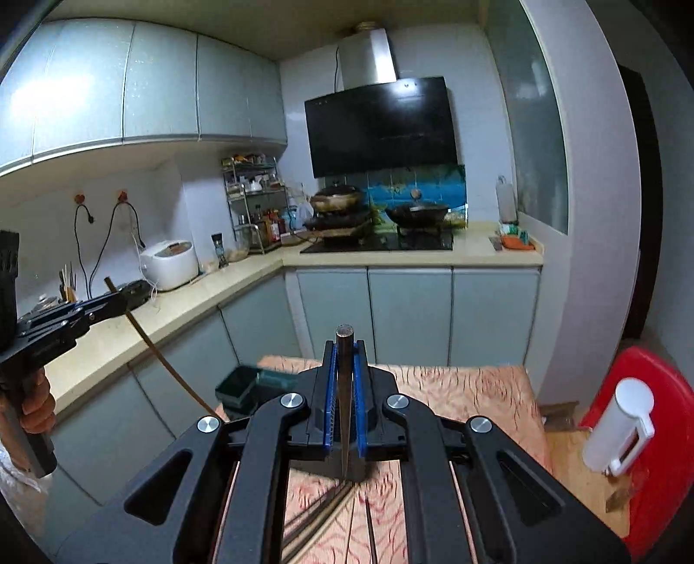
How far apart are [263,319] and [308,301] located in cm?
25.5

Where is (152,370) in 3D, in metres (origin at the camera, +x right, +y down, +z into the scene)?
(-0.608, 0.270, 0.650)

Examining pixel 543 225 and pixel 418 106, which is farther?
pixel 418 106

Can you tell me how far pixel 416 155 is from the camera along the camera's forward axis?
127.7 cm

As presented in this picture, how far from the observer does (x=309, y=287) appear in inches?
51.34

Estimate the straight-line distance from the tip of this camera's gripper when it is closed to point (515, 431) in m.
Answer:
0.42

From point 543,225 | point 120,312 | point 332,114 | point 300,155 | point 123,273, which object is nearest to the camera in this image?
point 120,312

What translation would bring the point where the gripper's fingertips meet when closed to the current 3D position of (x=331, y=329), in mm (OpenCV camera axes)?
(-71, 189, 1226)

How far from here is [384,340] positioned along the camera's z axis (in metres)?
1.26

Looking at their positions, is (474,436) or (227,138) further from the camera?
(227,138)

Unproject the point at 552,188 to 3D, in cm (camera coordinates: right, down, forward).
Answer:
(73.6, -34.0, 68.8)

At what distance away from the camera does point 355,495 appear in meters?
0.30

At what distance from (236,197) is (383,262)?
0.91 metres

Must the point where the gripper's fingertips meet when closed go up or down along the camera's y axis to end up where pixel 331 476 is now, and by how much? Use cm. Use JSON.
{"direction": "down", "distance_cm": 25.5}

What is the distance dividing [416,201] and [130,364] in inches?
52.71

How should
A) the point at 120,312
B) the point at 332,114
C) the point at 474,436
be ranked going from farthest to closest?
the point at 332,114 > the point at 120,312 > the point at 474,436

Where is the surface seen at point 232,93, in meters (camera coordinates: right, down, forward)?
(-0.620, -1.055, 1.102)

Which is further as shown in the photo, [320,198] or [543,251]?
[320,198]

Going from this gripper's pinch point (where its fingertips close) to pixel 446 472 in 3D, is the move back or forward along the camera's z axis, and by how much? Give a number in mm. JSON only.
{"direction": "back", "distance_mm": 82}

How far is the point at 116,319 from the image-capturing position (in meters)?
0.80

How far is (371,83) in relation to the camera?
1.21 m

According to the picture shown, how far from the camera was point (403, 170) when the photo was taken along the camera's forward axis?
143.5 cm

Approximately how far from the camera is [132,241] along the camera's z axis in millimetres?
1080

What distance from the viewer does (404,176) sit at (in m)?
1.45

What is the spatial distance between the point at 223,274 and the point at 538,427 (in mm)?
1277

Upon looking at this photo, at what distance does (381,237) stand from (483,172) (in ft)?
2.34

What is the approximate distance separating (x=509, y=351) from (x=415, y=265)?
604 mm
